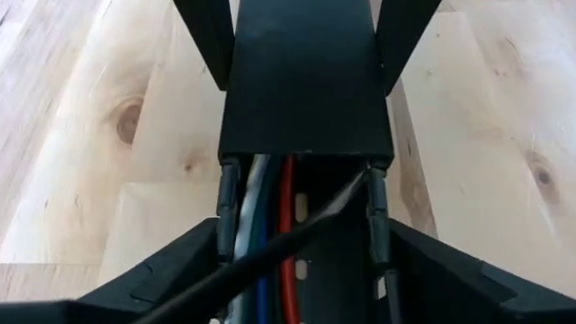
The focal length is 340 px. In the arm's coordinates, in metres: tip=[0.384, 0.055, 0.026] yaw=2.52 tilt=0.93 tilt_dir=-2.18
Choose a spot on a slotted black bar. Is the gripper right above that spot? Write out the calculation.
Slotted black bar: at (338, 285)
Spot straight below the gripper: (301, 246)
Error right in the picture ≈ 0.012 m
Error up in the picture ≈ -0.013 m
Picture right, in the arm's axes = (cos(yaw), sin(yaw)) = (cos(2.52), sin(2.52)) = (-0.813, 0.582)
Picture up, in the arm's axes = (-sin(yaw), cos(yaw)) = (-0.582, -0.813)
Move = error right × picture right + error up × picture up = 0.012 × (-0.813, 0.582) + (-0.013) × (-0.582, -0.813) = (-0.002, 0.018) m
New position = tip + move = (0.384, 0.055) + (-0.002, 0.018) = (0.382, 0.073) m
Length of the move = √((-0.002)² + 0.018²) = 0.018 m
Lined up (within 0.02 m)? 0.018 < 0.02, so yes
